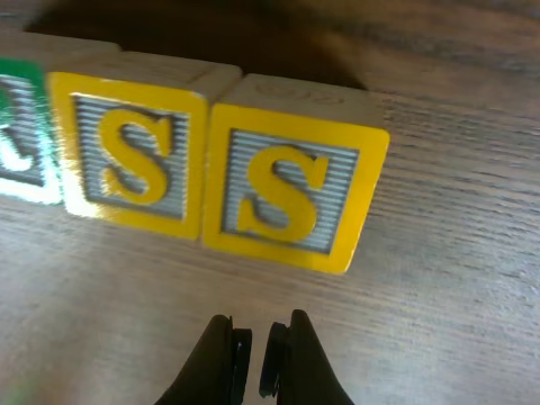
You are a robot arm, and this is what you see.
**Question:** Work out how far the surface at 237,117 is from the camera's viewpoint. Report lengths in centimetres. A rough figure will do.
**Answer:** 6cm

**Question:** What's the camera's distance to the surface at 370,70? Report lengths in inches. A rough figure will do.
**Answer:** 3in

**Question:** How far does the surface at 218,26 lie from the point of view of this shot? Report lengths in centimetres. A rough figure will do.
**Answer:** 8cm

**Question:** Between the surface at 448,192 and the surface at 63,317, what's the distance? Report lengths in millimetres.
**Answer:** 145mm

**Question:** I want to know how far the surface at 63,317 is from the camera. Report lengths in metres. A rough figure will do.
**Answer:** 0.14m

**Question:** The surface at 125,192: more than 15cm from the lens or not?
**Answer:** no

